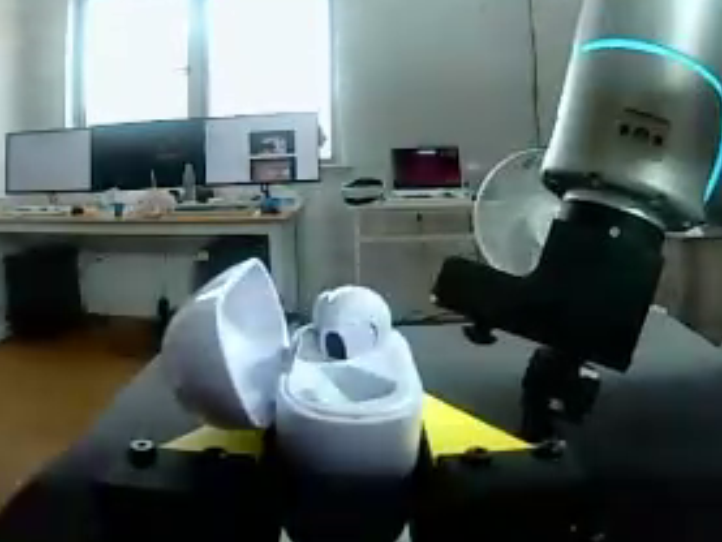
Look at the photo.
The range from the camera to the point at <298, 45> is 282 cm.
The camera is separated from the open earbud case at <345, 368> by 11 cm.
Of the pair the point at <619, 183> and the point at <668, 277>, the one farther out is the point at <668, 277>.
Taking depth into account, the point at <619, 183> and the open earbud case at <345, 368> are 20 cm apart.
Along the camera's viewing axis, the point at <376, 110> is 281 cm out.
